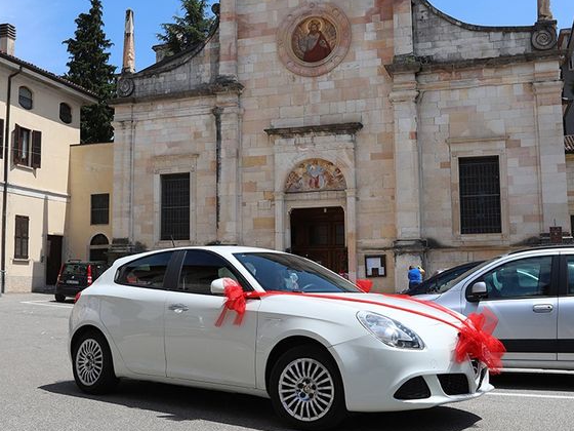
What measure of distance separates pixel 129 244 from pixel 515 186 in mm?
14239

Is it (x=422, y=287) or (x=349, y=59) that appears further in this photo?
(x=349, y=59)

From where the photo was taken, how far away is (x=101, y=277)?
7721mm

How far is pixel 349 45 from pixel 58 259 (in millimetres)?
17416

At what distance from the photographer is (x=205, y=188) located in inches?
963

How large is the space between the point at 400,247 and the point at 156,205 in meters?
9.67

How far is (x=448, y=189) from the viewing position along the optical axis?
21.9 metres

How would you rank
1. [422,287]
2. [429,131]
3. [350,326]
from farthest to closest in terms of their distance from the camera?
[429,131] > [422,287] > [350,326]

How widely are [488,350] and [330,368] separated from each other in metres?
1.50

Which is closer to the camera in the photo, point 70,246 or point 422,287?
point 422,287

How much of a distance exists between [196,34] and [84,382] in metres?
40.9

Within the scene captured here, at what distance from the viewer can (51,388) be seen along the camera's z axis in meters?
7.70

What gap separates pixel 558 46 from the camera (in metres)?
21.4

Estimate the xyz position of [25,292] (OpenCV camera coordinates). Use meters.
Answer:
(-11.52, 3.40, 28.69)

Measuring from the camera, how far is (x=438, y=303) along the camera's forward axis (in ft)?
28.2

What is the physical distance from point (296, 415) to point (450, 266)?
1682 cm

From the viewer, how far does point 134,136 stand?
25916 millimetres

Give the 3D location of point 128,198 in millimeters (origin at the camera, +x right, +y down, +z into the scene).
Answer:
(-6216, -664, 25631)

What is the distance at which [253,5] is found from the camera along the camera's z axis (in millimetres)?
24813

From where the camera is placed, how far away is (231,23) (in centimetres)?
2464

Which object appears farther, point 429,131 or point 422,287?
point 429,131

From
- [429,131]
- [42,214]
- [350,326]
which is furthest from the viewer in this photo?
[42,214]

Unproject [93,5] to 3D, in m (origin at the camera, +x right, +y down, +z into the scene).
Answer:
(-14.09, -15.28, 47.72)
